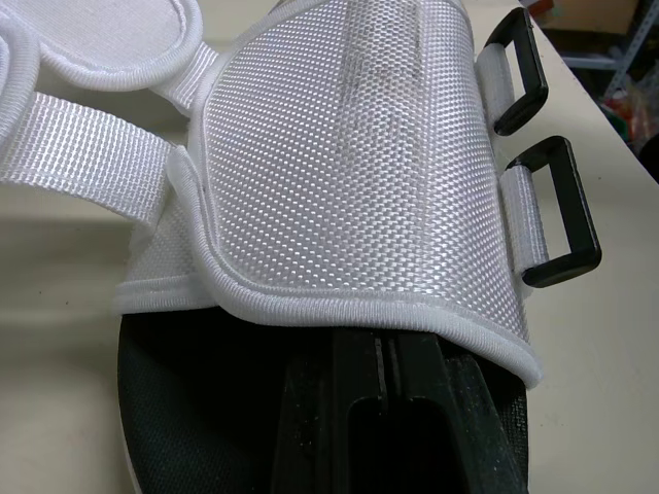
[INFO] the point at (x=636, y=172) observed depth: 17.4 cm
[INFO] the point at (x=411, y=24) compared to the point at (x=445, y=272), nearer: The point at (x=445, y=272)
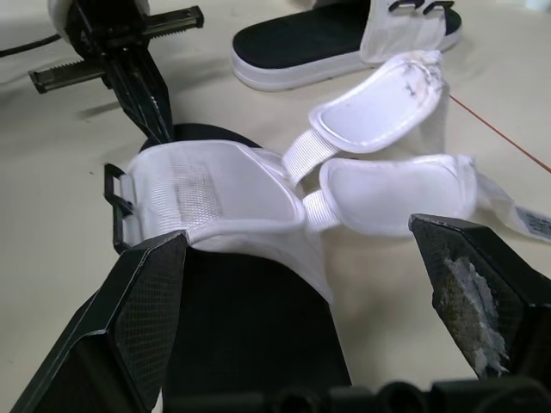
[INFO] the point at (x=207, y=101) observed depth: 26.0 cm
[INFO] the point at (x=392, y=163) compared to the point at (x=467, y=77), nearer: The point at (x=392, y=163)
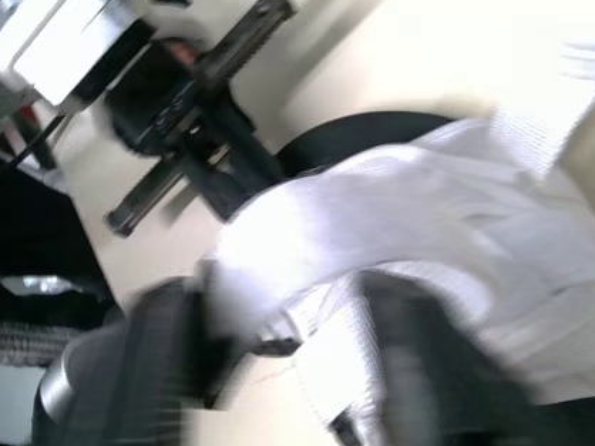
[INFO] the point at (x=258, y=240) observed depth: 9.5 cm
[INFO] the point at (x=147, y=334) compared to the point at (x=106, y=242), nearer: The point at (x=147, y=334)
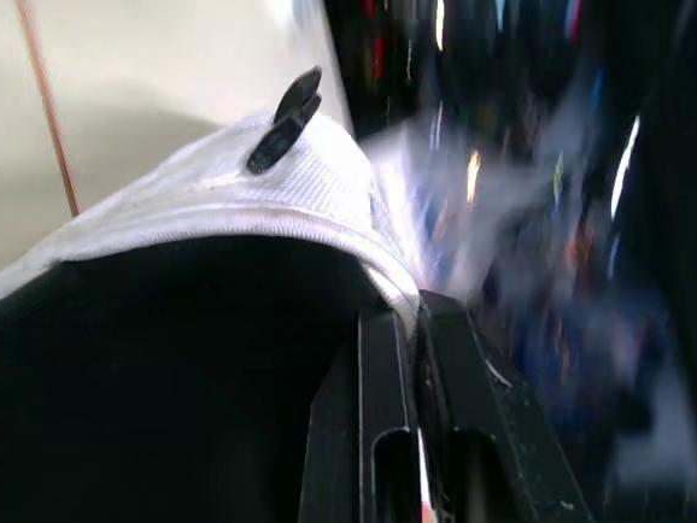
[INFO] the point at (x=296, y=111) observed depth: 12.0 cm
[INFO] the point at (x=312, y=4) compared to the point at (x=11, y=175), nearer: The point at (x=11, y=175)
